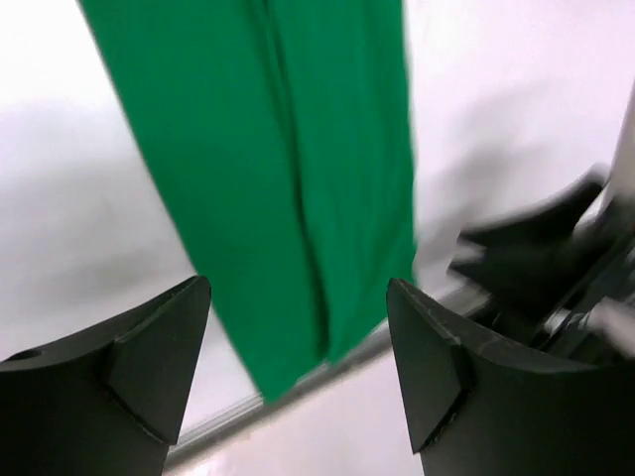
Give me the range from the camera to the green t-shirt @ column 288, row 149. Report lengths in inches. 10.8 inches
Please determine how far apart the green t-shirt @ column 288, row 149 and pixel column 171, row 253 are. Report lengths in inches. 4.2 inches
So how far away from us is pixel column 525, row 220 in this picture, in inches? 13.7 inches
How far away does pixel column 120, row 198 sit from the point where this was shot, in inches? 9.0 inches
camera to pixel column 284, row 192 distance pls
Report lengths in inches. 11.3 inches
